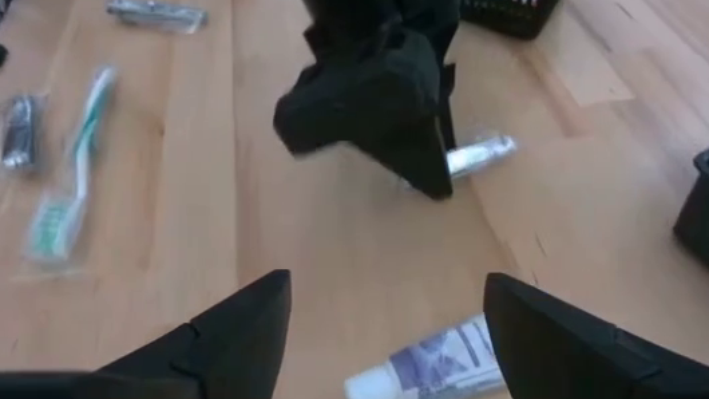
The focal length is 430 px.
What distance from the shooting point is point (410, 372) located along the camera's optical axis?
172mm

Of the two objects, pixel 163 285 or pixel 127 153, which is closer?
pixel 163 285

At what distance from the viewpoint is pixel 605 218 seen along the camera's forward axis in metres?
0.238

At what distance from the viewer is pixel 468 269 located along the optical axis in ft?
0.726

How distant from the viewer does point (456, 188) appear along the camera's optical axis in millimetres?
253

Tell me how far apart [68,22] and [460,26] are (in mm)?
328

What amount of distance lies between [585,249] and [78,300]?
0.861 feet

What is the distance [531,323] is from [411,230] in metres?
0.157

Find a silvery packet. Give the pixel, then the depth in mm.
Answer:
(479, 155), 256 mm

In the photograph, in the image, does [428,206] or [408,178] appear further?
[428,206]

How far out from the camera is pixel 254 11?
371 mm

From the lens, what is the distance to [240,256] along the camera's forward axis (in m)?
0.229

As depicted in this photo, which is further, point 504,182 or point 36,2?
point 36,2

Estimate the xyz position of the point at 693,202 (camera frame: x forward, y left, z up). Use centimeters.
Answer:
(20.3, -16.0, -0.2)

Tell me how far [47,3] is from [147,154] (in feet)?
0.763

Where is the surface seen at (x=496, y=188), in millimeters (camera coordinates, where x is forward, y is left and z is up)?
(252, -83, 6)

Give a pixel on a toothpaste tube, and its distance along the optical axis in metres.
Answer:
[428, 368], 0.173 metres

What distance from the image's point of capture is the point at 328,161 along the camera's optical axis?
0.267 meters

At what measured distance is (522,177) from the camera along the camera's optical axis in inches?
10.11
